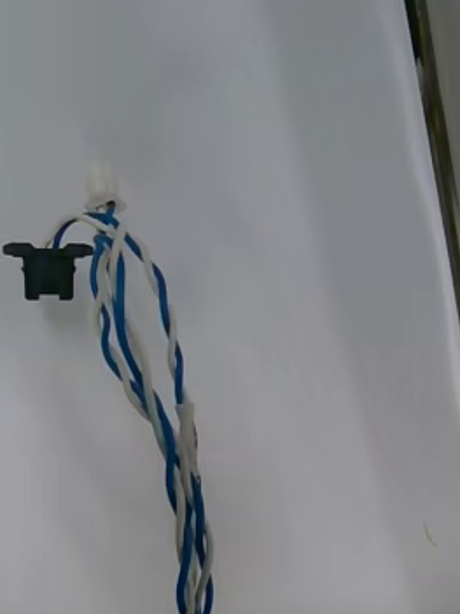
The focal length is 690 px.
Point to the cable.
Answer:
[189, 438]

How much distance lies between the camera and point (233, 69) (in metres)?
0.136

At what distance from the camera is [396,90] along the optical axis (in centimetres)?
13.8

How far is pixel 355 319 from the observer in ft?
0.495

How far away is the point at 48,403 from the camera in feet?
0.502

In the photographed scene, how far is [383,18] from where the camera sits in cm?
13.5

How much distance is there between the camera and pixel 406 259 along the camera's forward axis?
5.81 inches

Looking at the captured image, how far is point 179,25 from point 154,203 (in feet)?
0.111

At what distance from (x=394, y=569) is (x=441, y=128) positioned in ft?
0.341

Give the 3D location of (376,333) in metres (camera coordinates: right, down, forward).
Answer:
(0.032, 0.006, 0.152)

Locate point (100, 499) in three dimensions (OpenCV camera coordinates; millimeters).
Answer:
(-31, 46, 160)

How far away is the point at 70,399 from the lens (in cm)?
15.3

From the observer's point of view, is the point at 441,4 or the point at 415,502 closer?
the point at 441,4

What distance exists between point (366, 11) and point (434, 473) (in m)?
0.101

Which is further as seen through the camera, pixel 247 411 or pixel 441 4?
pixel 247 411

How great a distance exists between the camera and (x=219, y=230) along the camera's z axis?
0.144m

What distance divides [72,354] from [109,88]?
56 mm
